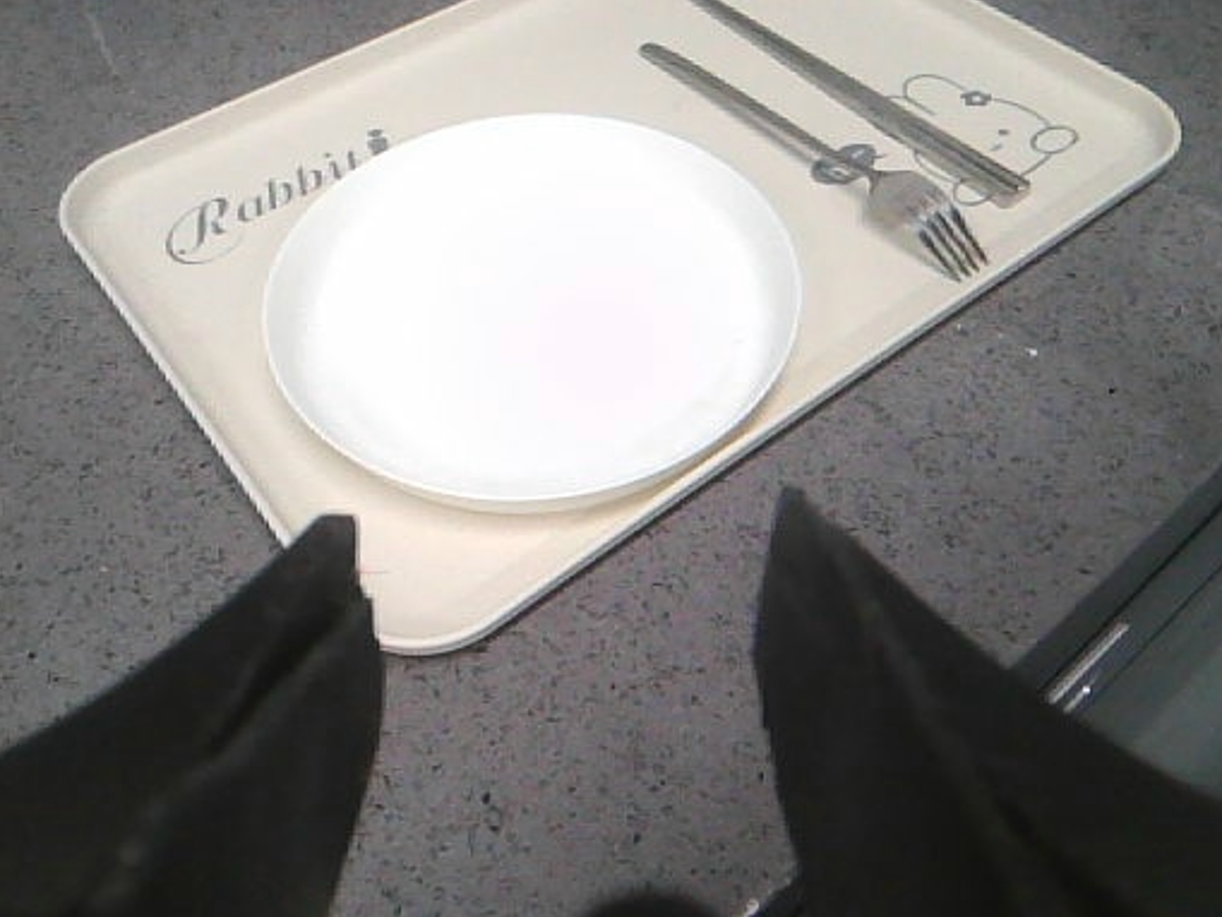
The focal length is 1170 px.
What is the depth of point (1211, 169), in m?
0.451
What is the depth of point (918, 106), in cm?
48.5
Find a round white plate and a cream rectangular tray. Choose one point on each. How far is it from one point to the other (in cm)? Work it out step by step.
Round white plate: pixel (536, 308), depth ≈ 41.3 cm
Cream rectangular tray: pixel (178, 219), depth ≈ 45.8 cm
Offset across the image ≈ 14.5 cm
Depth offset = 45.8 − 41.3 = 4.5 cm
Total distance = √(offset across the image² + depth offset²) = √(14.5² + 4.5²) = 15.2 cm
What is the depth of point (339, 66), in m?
0.510
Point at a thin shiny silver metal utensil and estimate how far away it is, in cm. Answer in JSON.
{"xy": [889, 116], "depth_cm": 48.0}
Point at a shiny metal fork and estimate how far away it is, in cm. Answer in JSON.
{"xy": [908, 202], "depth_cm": 42.8}
